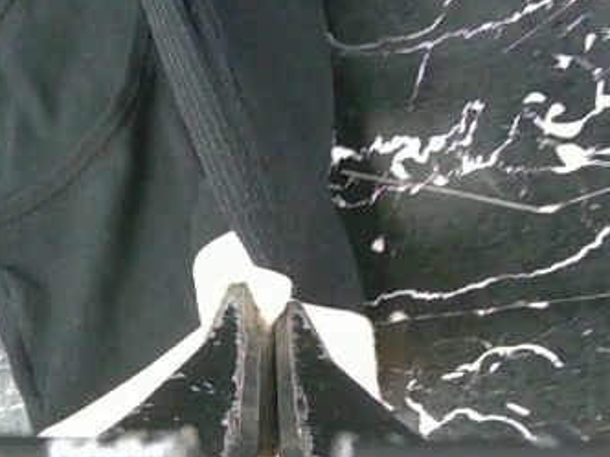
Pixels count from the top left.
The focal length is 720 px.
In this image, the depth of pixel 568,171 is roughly 25.2 cm.
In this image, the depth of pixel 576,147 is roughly 25.2 cm.
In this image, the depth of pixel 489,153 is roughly 25.8 cm.
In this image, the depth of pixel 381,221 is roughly 26.5 cm.
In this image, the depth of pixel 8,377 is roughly 29.7 cm.
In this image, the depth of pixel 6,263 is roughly 29.8 cm.
